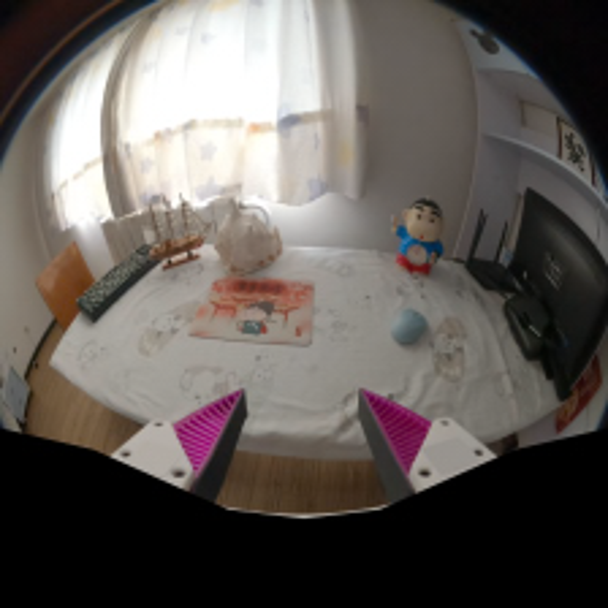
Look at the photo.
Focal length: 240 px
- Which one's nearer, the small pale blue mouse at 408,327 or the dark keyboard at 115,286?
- The small pale blue mouse
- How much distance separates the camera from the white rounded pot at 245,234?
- About 56.3cm
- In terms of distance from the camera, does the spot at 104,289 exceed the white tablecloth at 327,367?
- Yes
